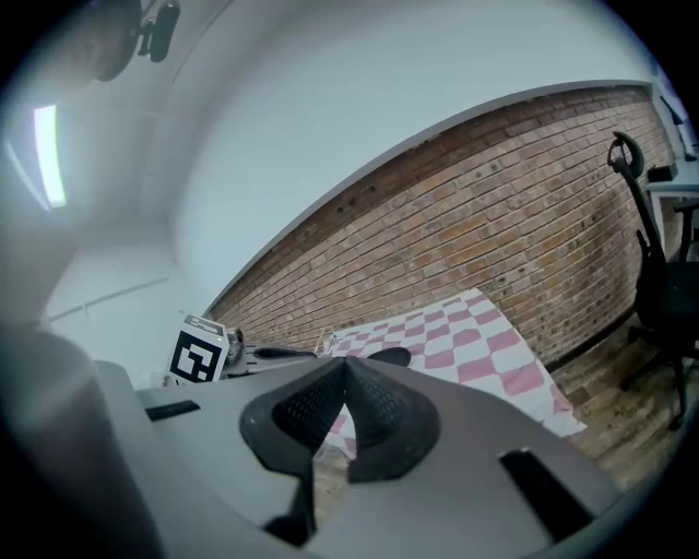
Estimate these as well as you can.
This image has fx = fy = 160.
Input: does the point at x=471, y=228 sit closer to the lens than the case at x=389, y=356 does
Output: No
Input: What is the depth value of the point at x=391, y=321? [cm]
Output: 80.0 centimetres
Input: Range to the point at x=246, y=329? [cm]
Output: 150.2 centimetres
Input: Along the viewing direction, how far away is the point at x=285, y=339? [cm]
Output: 125.3 centimetres
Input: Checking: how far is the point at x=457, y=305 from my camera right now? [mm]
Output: 601 millimetres
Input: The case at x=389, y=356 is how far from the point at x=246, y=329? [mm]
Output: 1594 millimetres
